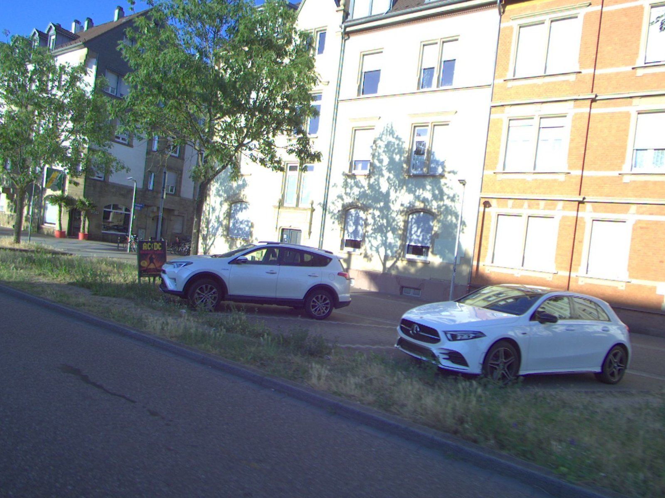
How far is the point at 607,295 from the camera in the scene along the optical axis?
13734mm

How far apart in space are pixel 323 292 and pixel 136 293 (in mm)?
4120

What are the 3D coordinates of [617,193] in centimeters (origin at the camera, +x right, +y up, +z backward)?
(978, 185, -1377)

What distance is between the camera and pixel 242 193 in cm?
2349

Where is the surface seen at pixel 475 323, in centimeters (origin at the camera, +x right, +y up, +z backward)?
(199, -100, -561)

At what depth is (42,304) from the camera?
7483 mm

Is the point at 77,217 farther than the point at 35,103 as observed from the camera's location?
Yes

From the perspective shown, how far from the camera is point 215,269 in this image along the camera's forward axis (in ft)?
29.4

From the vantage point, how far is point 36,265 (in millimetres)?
12282

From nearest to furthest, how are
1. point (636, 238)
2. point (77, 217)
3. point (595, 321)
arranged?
point (595, 321) < point (636, 238) < point (77, 217)

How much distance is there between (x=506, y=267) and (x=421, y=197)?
14.8 ft

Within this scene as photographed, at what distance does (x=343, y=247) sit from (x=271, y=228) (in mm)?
4433

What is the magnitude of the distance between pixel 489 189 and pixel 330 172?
771 cm

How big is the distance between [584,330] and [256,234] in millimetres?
18416

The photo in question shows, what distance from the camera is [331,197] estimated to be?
20.2m

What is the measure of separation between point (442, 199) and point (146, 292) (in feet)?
39.5

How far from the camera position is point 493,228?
15780mm

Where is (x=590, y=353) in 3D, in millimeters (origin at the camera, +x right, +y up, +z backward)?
(4143, -1614, -6376)

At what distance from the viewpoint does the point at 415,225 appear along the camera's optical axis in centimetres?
1791

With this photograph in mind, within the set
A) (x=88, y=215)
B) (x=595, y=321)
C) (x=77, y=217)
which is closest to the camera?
(x=595, y=321)

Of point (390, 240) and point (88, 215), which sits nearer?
point (390, 240)

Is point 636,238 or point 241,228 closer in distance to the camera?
point 636,238

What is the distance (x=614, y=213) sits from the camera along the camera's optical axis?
13750mm
